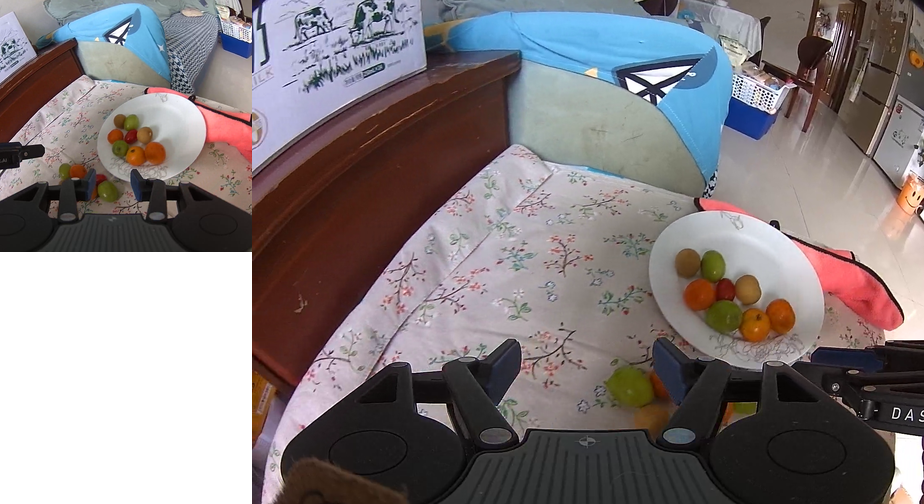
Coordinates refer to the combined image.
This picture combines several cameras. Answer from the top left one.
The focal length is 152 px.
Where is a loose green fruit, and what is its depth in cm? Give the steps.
Location: (107, 191)
Edges: (99, 197), (116, 186)
Span in pixels = √((116 - 99)² + (197 - 186)²) = 20 px
True span ≈ 2.9 cm
Depth = focal length × true span / span in pixels = 152 × 2.9 / 20 = 22.0 cm
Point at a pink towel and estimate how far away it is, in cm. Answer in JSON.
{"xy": [236, 132], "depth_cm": 18.4}
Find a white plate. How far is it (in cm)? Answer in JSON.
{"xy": [175, 122], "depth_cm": 27.0}
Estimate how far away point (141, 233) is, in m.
0.05
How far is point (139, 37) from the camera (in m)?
0.31
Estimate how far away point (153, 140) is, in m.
0.27
